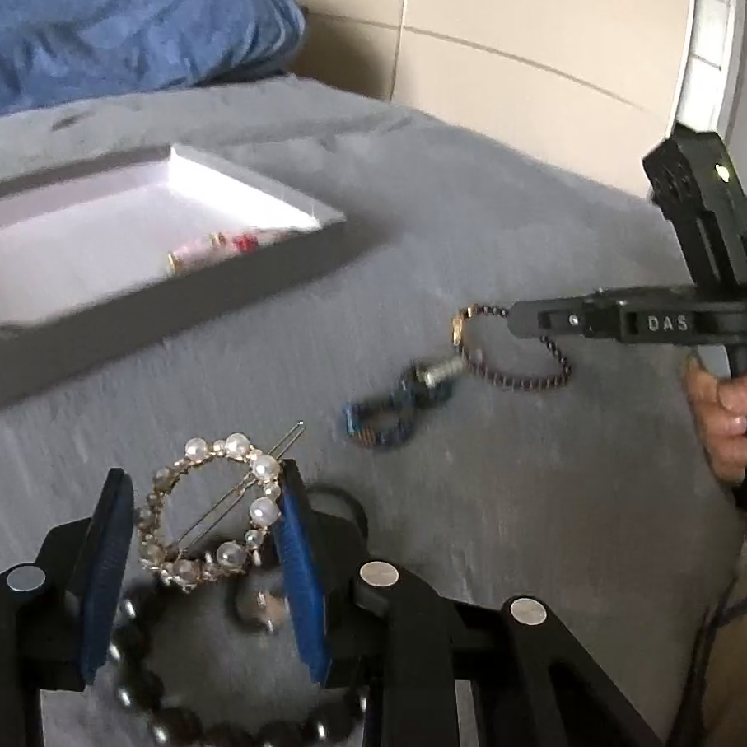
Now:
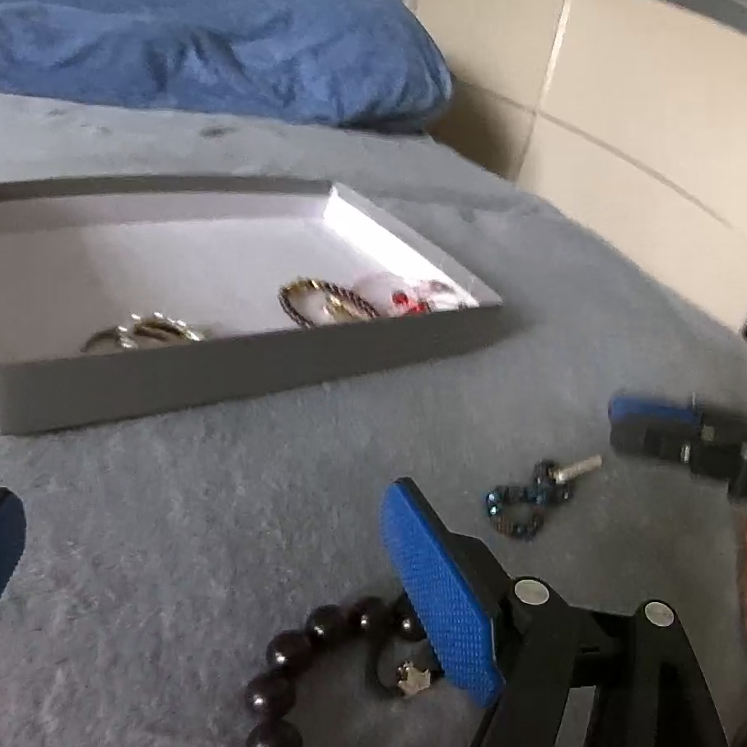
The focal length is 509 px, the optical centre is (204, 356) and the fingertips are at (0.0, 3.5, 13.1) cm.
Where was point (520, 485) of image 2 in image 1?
[384, 392]
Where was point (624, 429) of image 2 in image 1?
[508, 315]
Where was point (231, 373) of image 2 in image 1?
[66, 351]
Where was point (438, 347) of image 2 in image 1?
[286, 278]
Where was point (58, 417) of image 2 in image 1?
out of view
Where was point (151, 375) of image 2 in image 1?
out of view
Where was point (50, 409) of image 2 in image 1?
out of view
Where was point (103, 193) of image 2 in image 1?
out of view
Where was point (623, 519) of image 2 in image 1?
[511, 407]
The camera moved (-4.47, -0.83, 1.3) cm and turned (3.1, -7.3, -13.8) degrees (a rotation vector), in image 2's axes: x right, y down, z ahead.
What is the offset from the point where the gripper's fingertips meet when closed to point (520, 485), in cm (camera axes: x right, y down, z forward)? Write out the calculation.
In image 1: (384, 392)
Lens distortion: too large to triangulate
Depth ~ 20.1 cm
Right of the camera ~ 15.0 cm
Down from the camera ~ 6.1 cm
Offset = (right, down, depth) - fingertips = (15.0, 6.1, 20.1) - (0.0, 3.5, 13.1) = (15.0, 2.6, 7.0) cm
Between the fingers? no
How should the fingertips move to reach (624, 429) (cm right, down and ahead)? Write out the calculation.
In image 1: (508, 315)
Lens distortion: too large to triangulate
Depth ~ 16.6 cm
Right of the camera ~ 18.6 cm
Down from the camera ~ 3.2 cm
Offset = (right, down, depth) - fingertips = (18.6, 3.2, 16.6) - (0.0, 3.5, 13.1) = (18.6, -0.3, 3.5) cm
Between the fingers? no
